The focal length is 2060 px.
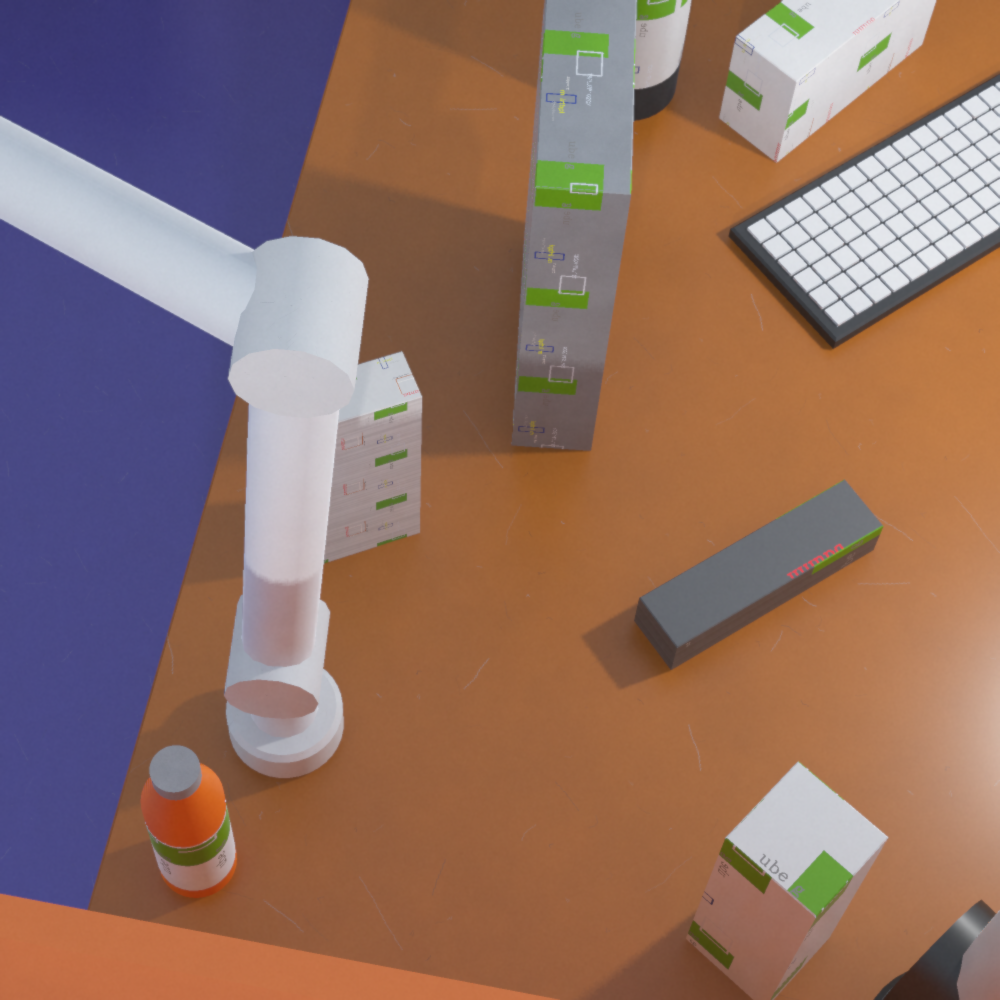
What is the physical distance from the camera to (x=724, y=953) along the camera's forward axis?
131.8 centimetres

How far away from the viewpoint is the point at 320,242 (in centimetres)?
98.0

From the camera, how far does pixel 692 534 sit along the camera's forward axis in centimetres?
150.5

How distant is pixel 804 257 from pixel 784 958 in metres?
0.598

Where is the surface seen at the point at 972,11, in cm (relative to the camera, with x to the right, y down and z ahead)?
(40.7, -42.1, 177.0)

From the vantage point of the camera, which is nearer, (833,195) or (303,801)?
(303,801)

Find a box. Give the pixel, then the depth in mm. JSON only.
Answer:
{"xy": [783, 883], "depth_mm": 1176}

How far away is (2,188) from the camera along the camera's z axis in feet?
3.376

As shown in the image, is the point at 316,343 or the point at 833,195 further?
the point at 833,195

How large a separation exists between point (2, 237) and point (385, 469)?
1.356m

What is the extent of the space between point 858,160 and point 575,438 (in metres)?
0.359

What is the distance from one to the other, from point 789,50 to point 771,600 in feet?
1.476

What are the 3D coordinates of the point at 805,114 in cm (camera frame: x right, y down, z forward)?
(24.6, -31.0, 165.4)

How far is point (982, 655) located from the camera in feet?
4.811

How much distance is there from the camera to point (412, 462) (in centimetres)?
140.3

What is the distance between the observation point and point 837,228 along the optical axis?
1627 mm

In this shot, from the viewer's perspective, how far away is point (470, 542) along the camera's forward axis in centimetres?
149.4

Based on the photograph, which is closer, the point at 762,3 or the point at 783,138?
the point at 783,138
